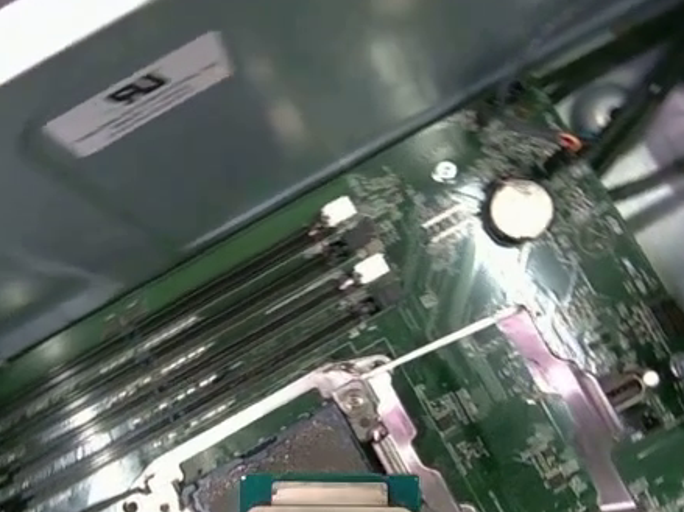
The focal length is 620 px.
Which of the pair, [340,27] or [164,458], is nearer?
[340,27]

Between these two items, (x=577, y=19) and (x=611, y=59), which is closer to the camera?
(x=577, y=19)

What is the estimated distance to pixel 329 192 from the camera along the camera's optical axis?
8.31 inches

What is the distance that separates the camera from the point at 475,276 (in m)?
0.21

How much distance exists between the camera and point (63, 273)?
0.518 feet

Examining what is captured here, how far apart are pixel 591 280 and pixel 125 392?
15.9cm

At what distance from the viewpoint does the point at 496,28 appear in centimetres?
17.0

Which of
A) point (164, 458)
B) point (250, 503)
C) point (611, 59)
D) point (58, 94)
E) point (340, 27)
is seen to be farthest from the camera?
point (611, 59)

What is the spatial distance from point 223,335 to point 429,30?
0.368 ft

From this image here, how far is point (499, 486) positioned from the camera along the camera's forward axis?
200mm

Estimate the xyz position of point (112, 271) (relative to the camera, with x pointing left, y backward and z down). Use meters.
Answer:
(0.068, -0.178, 0.005)

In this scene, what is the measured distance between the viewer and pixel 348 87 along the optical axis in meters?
0.15

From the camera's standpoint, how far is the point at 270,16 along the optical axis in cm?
9.9

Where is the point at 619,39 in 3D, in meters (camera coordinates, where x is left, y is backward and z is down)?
(-0.101, -0.240, -0.079)

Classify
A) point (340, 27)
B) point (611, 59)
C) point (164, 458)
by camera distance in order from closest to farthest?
point (340, 27), point (164, 458), point (611, 59)

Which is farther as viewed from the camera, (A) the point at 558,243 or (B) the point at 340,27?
(A) the point at 558,243

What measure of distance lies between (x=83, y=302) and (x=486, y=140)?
0.473 feet

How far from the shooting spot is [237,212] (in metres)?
0.20

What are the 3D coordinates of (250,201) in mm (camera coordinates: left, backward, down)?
(29, -193, -17)

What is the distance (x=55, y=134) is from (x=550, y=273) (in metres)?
0.17

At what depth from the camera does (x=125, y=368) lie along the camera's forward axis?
0.645 feet

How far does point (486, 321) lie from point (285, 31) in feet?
0.43

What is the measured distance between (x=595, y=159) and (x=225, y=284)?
5.40 inches
